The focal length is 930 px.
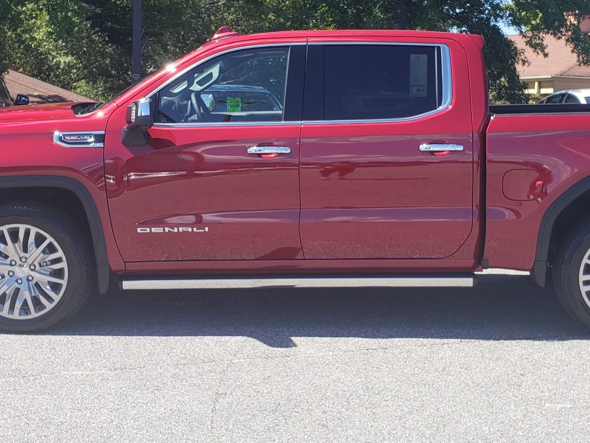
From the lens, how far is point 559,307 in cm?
679

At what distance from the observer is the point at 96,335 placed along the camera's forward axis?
6.07 meters

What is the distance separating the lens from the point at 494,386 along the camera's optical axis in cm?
493

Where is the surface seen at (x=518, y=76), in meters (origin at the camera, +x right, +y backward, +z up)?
(6.20, -25.43, 4.01)

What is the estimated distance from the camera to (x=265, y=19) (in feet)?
83.5

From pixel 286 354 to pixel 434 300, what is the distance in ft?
5.96

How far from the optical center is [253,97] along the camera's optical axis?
6.02 meters

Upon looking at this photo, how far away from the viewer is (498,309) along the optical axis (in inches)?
264

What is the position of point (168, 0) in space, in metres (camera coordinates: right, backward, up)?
(-4.72, -34.93, 8.23)

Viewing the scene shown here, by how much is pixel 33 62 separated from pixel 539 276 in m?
41.4

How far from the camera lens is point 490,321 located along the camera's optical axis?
6.36 meters

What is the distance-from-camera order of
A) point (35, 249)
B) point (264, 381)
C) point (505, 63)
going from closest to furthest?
point (264, 381) < point (35, 249) < point (505, 63)

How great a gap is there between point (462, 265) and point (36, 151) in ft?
9.13

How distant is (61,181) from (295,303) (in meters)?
1.96

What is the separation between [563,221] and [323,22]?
18.3 m

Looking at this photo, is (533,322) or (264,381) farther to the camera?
(533,322)

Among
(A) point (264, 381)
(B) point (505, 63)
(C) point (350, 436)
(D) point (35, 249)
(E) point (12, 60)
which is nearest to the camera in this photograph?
(C) point (350, 436)

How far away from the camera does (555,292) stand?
6673mm

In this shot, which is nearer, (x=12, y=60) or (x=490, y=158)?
(x=490, y=158)

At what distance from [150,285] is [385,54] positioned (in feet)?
6.91

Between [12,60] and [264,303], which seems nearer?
[264,303]

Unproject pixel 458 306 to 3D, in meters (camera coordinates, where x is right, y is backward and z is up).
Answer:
(1.20, -6.81, -0.62)

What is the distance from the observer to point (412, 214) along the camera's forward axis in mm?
5809
